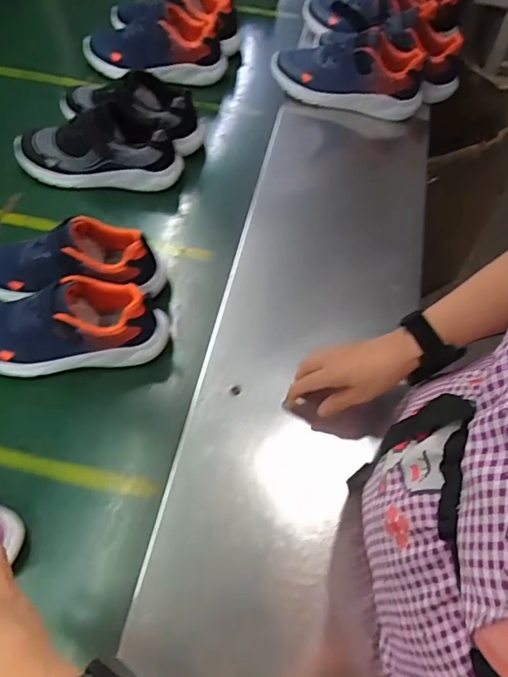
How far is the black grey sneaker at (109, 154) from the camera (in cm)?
78.3
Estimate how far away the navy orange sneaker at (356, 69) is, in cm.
85.8
